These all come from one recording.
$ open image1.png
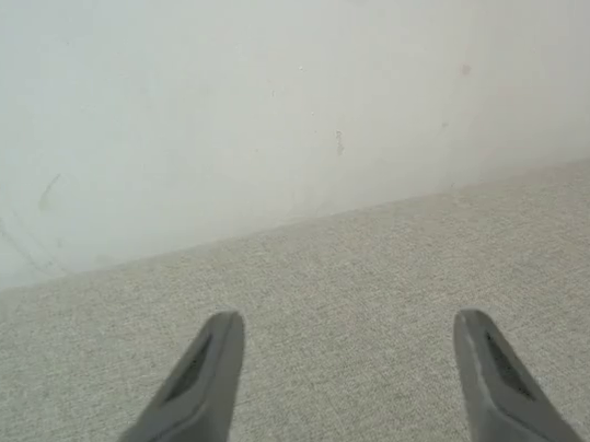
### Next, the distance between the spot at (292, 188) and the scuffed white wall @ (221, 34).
Approximately 13.6 cm

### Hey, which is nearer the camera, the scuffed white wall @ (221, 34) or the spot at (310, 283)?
The spot at (310, 283)

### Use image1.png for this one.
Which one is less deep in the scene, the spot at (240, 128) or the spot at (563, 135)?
The spot at (240, 128)

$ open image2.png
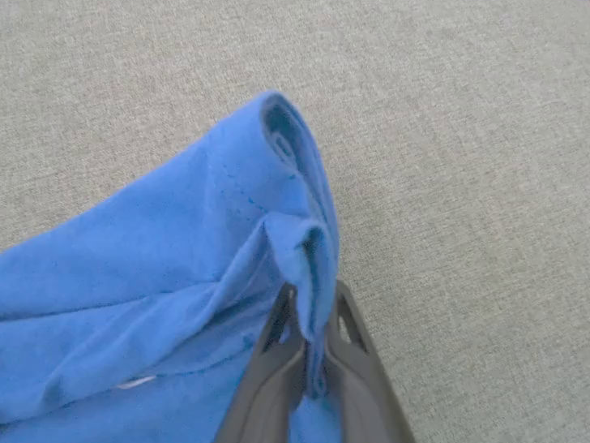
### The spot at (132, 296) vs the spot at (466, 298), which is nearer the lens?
The spot at (132, 296)

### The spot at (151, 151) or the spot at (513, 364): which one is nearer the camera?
The spot at (513, 364)

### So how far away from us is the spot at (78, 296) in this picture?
Approximately 15.0 cm

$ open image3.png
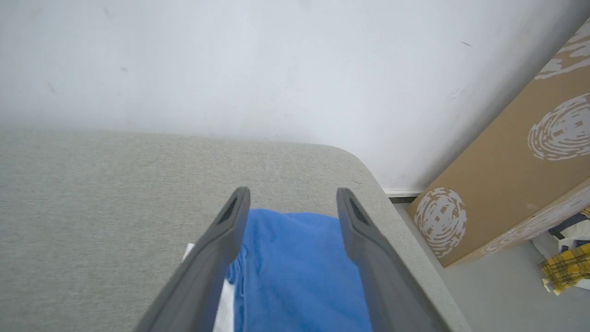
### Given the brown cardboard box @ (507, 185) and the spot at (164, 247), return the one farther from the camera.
The brown cardboard box @ (507, 185)

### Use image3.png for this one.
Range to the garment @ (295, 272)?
Approximately 18.6 cm

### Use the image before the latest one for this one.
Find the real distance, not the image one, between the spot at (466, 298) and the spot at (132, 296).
Approximately 13.4 cm

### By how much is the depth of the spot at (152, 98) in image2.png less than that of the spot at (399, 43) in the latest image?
26.1 cm

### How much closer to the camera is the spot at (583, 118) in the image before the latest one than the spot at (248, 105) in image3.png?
27.8 cm

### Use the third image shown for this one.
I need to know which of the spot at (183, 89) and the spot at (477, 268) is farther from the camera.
The spot at (477, 268)

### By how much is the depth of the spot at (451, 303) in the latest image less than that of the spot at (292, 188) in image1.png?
19.4 cm

